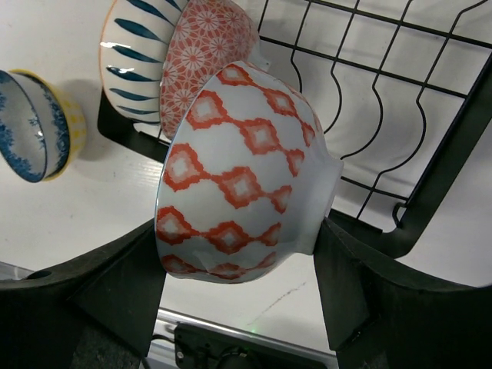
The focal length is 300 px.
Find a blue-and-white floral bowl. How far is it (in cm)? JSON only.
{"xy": [34, 136], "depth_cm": 36.8}
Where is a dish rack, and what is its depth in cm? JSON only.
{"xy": [398, 184], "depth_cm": 27.2}
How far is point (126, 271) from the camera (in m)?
0.096
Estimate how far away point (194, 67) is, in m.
0.185
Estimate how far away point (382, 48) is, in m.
0.250
